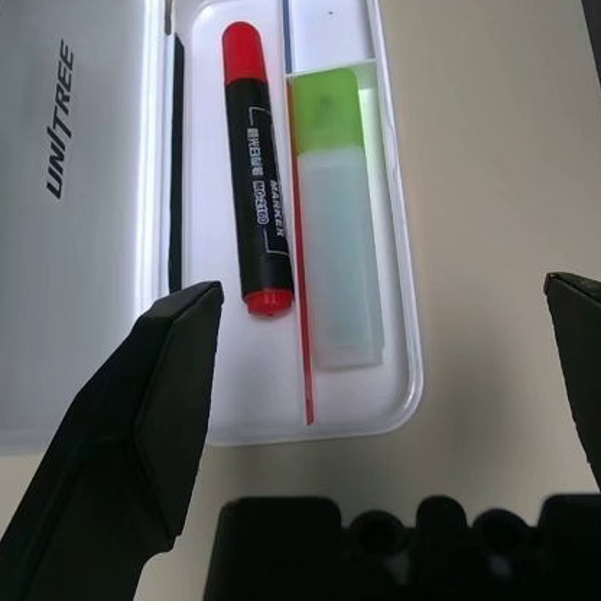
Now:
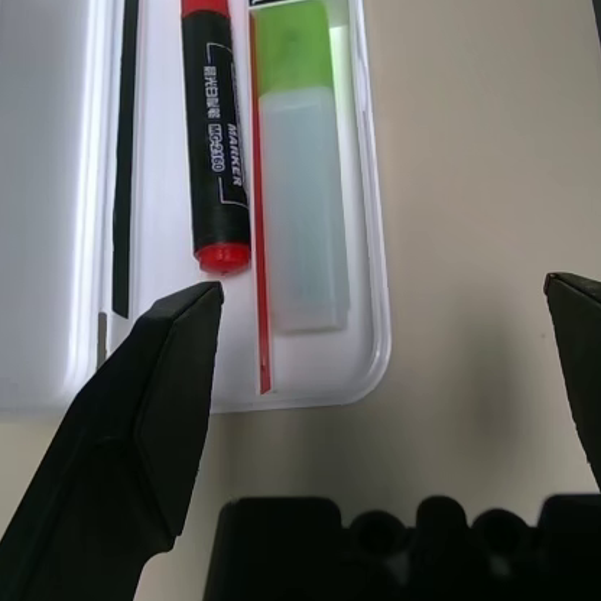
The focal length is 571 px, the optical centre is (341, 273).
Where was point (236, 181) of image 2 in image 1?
[279, 232]
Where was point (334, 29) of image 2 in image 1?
[363, 91]
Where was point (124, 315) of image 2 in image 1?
hidden
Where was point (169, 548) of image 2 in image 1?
on the gripper
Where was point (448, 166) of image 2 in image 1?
[470, 215]
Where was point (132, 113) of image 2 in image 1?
[181, 170]
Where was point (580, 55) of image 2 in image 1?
[586, 113]
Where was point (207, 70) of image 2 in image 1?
[250, 132]
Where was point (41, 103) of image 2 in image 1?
[106, 167]
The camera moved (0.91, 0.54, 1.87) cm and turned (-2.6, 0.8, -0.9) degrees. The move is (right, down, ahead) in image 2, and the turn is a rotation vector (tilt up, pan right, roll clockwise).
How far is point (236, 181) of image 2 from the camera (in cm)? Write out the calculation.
In image 1: (279, 232)
Lens distortion: small
Without the rotation = (279, 232) rotated by (2.6, -0.8, 0.9) degrees = (271, 205)
Shift in x = 271 − 236 = 35 px
Pixels from centre = 271 − 341 = -70 px
Depth = (focal length × move right − pixels from centre × move ahead) / shift = (571 × 0.91 − (-70) × 1.87) / 35 = (519.61 − (-130.9)) / 35 = 650.51 / 35 = 18.6 cm
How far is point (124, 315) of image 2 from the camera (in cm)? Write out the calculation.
In image 1: hidden, so can't triangulate
Estimated depth ≈ 18.1 cm
